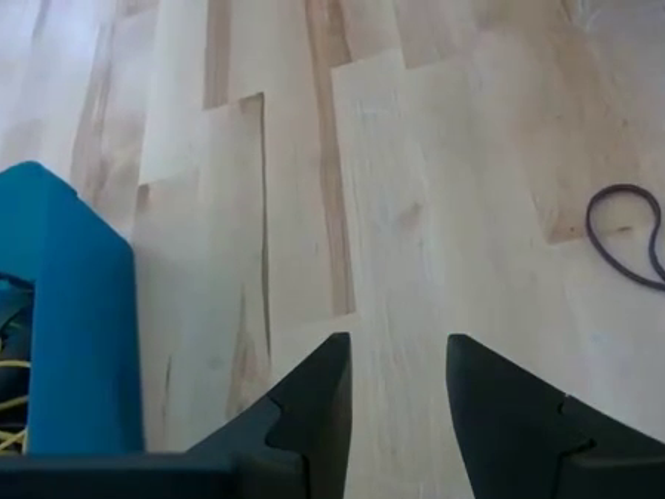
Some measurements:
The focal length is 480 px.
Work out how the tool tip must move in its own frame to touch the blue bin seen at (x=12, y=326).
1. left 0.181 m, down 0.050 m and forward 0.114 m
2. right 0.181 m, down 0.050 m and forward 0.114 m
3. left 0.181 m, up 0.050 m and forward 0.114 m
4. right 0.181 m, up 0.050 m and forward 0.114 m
1

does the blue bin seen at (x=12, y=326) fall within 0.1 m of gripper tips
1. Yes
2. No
2

